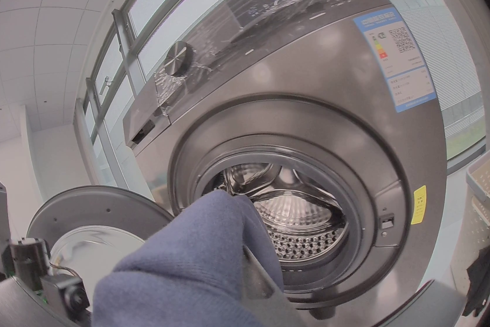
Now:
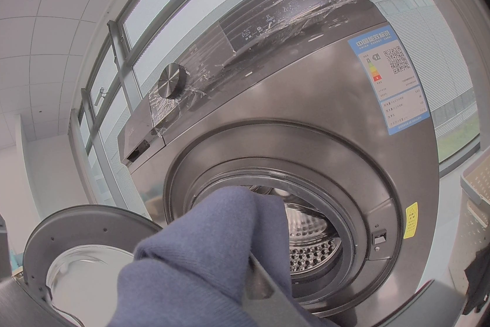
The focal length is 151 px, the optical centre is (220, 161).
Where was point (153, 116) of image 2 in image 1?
[158, 95]
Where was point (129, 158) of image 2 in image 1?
[134, 140]
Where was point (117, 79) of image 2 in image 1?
[122, 67]
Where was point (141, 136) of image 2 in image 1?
[146, 116]
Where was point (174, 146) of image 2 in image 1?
[179, 125]
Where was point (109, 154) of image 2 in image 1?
[114, 143]
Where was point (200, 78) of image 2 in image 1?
[207, 54]
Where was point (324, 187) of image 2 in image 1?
[331, 165]
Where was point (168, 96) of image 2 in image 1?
[174, 73]
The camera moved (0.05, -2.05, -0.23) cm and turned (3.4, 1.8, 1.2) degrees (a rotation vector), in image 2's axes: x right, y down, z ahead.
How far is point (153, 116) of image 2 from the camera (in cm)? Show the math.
In image 1: (158, 95)
Lens distortion: too large to triangulate
Depth ~ 26.3 cm
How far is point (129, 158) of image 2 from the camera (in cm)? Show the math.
In image 1: (134, 140)
Lens distortion: too large to triangulate
Depth ~ 35.8 cm
